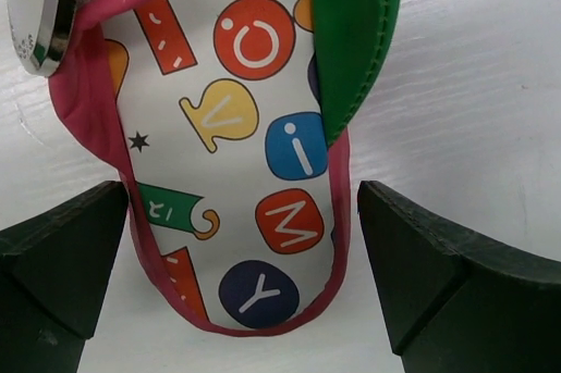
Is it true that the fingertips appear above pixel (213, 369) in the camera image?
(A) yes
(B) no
(A)
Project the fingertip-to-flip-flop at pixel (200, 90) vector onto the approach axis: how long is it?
0.016m
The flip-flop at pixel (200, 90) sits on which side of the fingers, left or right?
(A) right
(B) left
(B)
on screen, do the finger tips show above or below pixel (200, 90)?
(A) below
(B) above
(A)
